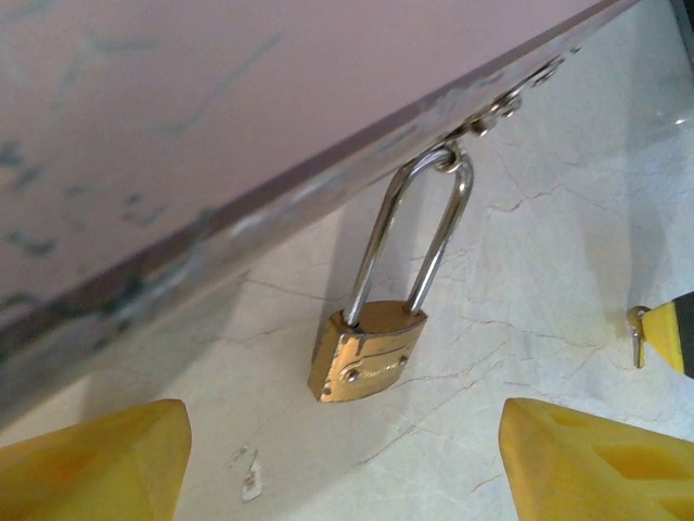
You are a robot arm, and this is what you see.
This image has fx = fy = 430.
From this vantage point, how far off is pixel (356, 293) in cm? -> Close to 10.8 centimetres.
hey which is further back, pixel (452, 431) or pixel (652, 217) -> Pixel (652, 217), by depth.
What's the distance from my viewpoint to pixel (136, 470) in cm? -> 7.1 centimetres or so.
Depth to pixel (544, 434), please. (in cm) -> Roughly 7.5 centimetres from the viewpoint.
